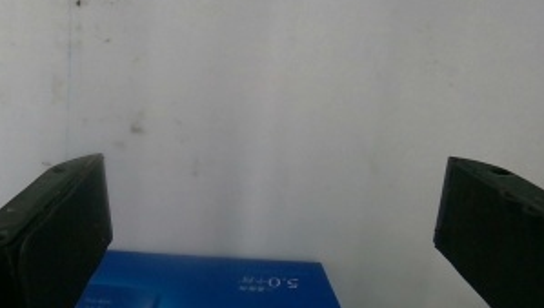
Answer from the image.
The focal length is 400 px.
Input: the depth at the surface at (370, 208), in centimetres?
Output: 24.9 centimetres.
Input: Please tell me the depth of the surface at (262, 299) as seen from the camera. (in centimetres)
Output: 20.1 centimetres.
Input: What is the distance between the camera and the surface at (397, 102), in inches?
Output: 9.4 inches.
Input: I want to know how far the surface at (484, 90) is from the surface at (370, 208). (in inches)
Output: 3.8 inches.
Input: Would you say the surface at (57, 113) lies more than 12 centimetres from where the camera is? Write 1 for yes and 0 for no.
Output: 1
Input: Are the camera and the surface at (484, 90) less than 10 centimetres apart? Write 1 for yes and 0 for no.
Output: 0
